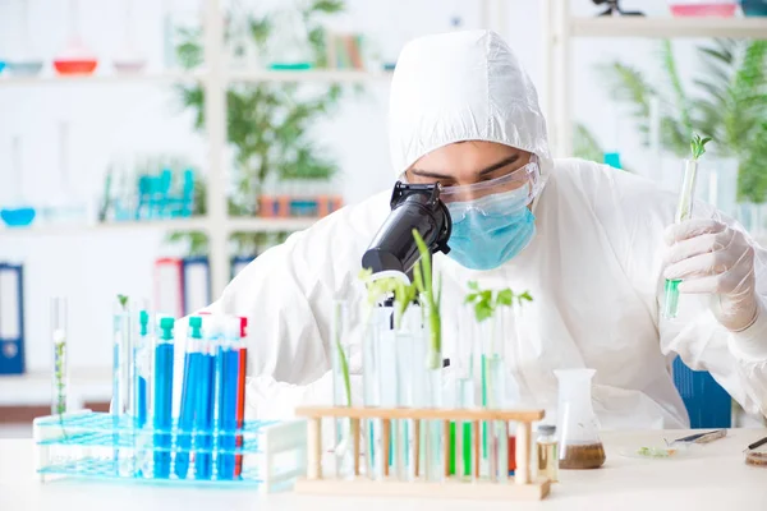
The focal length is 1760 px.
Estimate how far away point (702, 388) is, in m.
2.258
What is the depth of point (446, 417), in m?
1.662
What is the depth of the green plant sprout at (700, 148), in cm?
177.1
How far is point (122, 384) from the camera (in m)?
1.768
